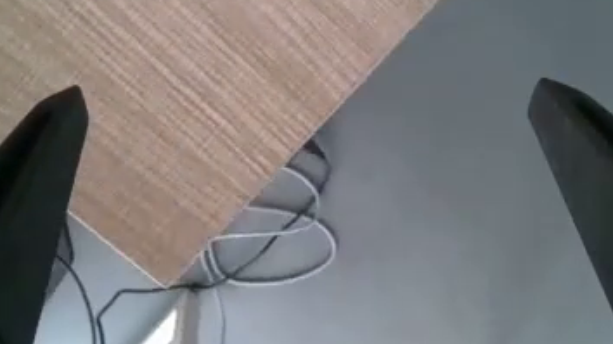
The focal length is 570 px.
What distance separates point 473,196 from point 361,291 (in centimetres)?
27.4

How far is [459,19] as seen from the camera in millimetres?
987

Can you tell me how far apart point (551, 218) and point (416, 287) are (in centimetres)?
28.9

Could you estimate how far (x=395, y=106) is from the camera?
1012 mm

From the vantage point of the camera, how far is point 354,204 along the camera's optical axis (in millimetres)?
1046

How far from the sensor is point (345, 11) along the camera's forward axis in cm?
24.0

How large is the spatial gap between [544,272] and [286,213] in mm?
521

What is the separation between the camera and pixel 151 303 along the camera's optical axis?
1060 mm

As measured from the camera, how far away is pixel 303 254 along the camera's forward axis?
3.455ft

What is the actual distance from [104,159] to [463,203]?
0.922 meters

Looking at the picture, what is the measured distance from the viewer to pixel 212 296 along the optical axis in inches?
41.08

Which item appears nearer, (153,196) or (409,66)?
(153,196)

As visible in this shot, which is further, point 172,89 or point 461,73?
point 461,73

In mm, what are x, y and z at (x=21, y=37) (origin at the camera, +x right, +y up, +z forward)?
(-118, 56, 223)

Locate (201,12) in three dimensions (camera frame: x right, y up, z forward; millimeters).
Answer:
(-44, 67, 231)

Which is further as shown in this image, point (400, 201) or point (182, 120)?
point (400, 201)

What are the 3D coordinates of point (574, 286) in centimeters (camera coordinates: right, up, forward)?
(51.8, -22.1, 116.3)

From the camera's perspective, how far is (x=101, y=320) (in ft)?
3.460

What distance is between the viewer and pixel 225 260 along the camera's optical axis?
1030 millimetres

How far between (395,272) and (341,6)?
35.51 inches

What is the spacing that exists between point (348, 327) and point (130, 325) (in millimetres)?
411
